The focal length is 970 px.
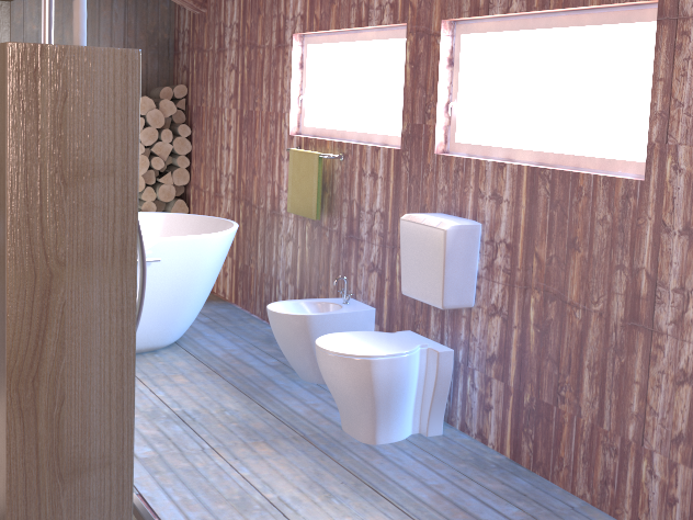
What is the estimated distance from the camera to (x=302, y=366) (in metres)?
4.74

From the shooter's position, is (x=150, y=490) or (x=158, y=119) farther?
(x=158, y=119)

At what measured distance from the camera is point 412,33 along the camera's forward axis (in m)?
4.41

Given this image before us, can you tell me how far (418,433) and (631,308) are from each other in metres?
1.22

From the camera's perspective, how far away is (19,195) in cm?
183

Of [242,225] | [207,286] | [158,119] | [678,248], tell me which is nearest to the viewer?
[678,248]

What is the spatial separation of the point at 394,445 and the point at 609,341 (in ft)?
3.43

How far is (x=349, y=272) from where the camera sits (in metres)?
5.06

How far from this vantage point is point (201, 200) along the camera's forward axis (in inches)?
277

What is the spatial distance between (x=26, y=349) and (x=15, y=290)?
0.12 metres

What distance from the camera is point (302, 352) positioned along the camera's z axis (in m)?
4.68

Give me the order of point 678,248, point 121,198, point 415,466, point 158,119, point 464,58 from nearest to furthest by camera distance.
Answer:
1. point 121,198
2. point 678,248
3. point 415,466
4. point 464,58
5. point 158,119

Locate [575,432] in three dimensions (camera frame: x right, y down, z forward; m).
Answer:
(0.82, 0.62, 3.57)

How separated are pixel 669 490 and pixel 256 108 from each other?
371cm

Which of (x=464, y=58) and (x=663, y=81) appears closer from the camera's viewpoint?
(x=663, y=81)

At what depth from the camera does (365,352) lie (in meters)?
3.89

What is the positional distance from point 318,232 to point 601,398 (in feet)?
7.44

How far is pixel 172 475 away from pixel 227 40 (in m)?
3.66

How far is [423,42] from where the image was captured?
14.2 feet

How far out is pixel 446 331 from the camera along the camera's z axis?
4.28 meters

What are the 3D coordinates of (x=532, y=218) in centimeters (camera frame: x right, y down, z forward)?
(71, -16, 373)

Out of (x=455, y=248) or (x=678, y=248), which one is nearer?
(x=678, y=248)

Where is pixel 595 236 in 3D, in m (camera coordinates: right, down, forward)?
(0.87, -0.08, 3.42)
